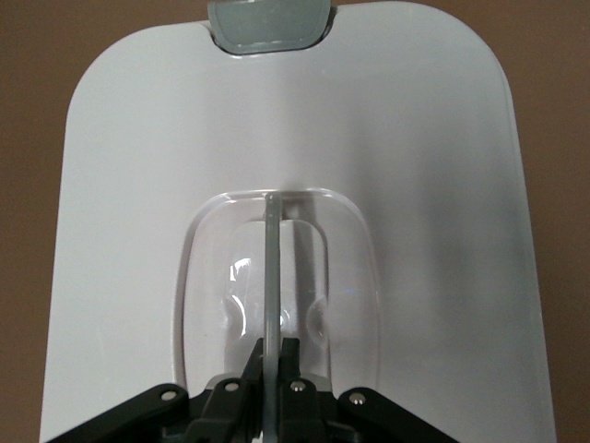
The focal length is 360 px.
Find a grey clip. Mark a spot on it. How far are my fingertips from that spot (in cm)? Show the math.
Where the fingertips would meet: at (275, 360), depth: about 16.4 cm
Grey clip: at (249, 27), depth: about 23.9 cm
Ahead = object depth - fingertip depth = 23.9 - 16.4 = 7.5 cm
Right of the fingertips: about -2.2 cm
Down from the fingertips: about -19.5 cm
Total distance = sqrt(ahead^2 + right^2 + down^2) = sqrt(7.5^2 + (-2.2)^2 + (-19.5)^2) = 21.0 cm
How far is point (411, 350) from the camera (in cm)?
20.2
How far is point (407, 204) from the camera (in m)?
0.217
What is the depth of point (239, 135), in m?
0.235
